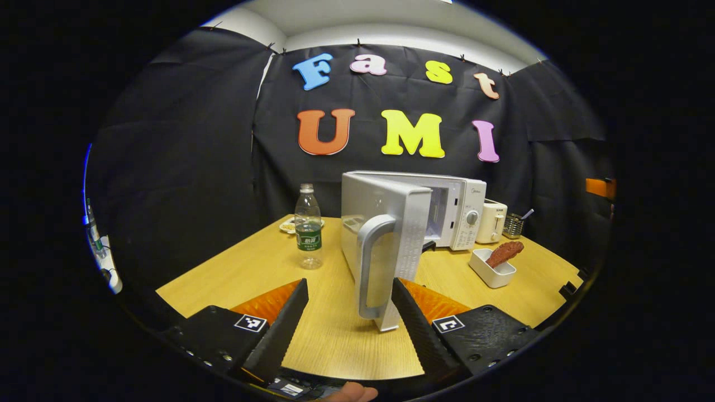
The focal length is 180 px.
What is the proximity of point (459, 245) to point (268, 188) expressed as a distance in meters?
0.911

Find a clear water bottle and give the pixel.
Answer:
(308,226)

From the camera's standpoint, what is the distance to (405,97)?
801mm

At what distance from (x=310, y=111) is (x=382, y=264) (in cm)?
94.4

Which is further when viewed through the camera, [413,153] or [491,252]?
[413,153]

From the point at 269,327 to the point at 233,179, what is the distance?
896 millimetres

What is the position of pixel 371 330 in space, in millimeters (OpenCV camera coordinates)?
(24, 220, 204)

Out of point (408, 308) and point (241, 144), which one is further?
point (241, 144)

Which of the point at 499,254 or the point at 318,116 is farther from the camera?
the point at 318,116

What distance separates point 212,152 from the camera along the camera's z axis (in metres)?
0.594

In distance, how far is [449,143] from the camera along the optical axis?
0.827m

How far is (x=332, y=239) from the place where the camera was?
0.570 meters

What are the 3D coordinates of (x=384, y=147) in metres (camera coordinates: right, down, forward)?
(0.146, -0.320, 0.853)

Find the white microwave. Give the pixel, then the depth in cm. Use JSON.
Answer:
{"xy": [458, 215], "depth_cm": 44.0}

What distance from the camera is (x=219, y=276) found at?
28.4 cm

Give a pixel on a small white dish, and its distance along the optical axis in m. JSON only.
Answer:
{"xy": [492, 274], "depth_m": 0.271}

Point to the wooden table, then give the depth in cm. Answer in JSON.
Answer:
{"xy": [251, 268], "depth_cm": 35.0}

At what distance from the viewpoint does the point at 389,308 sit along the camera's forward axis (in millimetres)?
179

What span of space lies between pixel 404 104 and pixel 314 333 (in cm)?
108.5

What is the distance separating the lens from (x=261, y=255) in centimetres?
41.8

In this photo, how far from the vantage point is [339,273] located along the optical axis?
14.74 inches
